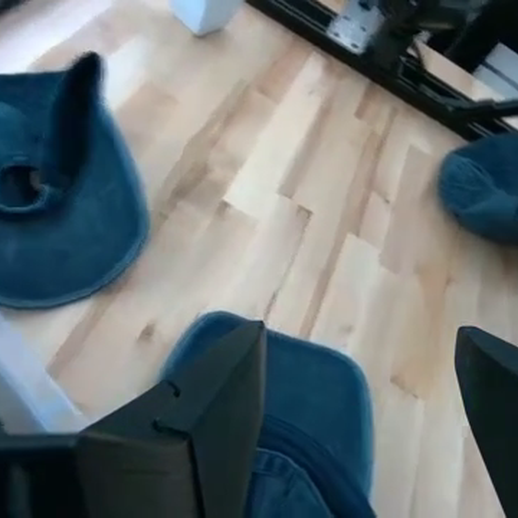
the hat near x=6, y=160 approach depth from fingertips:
26.4 centimeters
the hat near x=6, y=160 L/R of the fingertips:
Left
